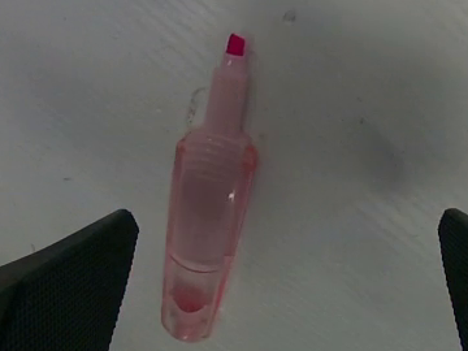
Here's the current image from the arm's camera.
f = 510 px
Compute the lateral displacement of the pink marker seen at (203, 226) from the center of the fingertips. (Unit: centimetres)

left 2.9 centimetres

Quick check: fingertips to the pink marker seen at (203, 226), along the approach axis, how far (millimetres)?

22 millimetres

